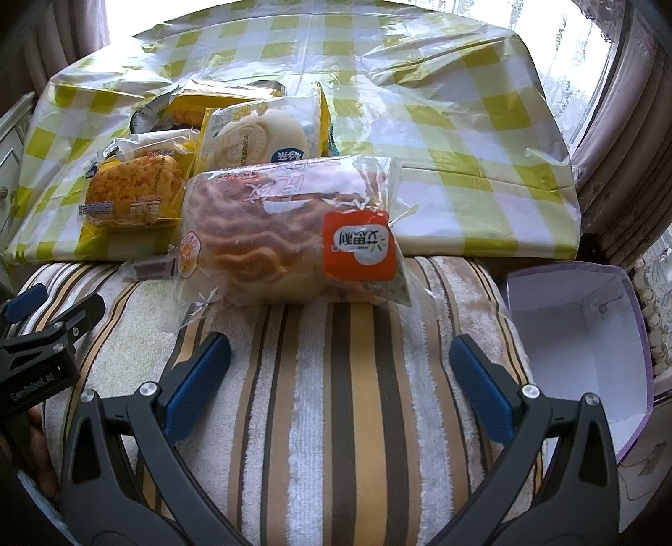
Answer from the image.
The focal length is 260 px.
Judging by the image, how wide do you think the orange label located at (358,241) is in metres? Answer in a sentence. The real width of the orange label located at (358,241) is roughly 0.026 m.
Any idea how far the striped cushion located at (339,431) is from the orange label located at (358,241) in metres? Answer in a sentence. Going straight from the striped cushion located at (339,431) to the orange label located at (358,241) covers 0.070 m.
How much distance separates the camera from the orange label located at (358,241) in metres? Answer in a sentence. The orange label located at (358,241) has a depth from the camera of 0.093 m.
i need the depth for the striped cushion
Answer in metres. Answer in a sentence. The range from the camera to the striped cushion is 0.078 m.
